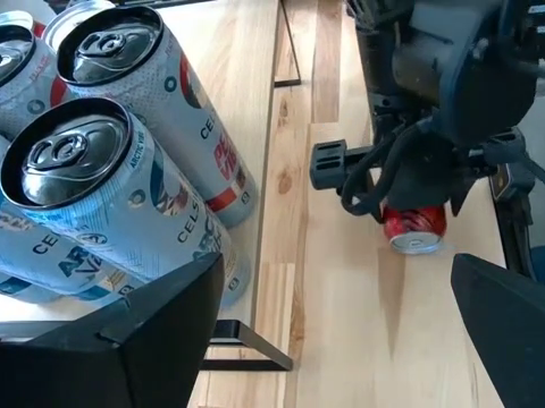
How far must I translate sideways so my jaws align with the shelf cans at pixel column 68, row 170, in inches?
Left 3.9 inches
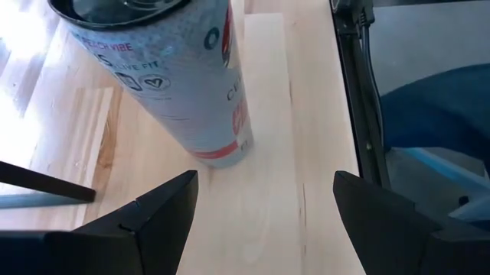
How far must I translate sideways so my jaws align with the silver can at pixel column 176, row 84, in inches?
Left 1.5 inches
